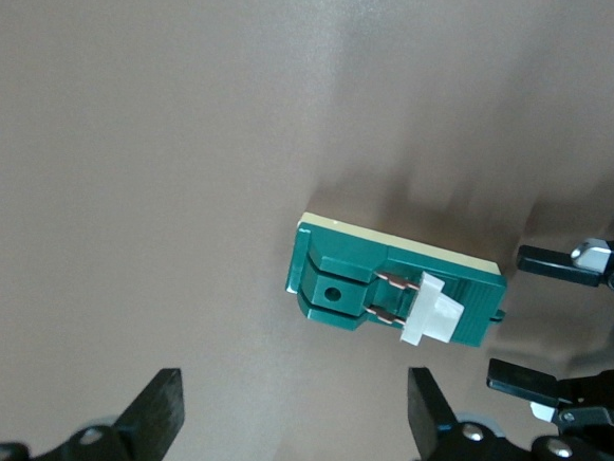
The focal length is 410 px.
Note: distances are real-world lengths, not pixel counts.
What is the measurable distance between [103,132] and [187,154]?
0.056m

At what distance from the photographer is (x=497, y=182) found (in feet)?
0.713

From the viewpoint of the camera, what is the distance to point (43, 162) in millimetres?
272

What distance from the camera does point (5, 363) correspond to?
0.360m

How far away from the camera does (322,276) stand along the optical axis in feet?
0.684

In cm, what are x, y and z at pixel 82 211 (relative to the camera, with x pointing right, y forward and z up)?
(-15.2, 28.1, 1.3)

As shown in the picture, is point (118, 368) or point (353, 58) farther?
point (118, 368)

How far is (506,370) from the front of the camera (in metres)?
0.229

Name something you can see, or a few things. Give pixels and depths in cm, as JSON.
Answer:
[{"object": "switch", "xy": [346, 270], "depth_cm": 20.5}]

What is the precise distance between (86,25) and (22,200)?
0.131 m

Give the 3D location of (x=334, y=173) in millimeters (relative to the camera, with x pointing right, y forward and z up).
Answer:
(16, 234, 32)

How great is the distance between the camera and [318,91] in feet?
0.718

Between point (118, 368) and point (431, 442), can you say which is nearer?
point (431, 442)

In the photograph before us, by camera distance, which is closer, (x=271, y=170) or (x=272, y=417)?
(x=271, y=170)

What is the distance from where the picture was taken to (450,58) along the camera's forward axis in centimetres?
20.0

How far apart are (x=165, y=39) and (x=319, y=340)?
0.682 ft

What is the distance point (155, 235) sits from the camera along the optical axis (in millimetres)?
276

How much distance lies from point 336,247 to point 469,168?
84mm
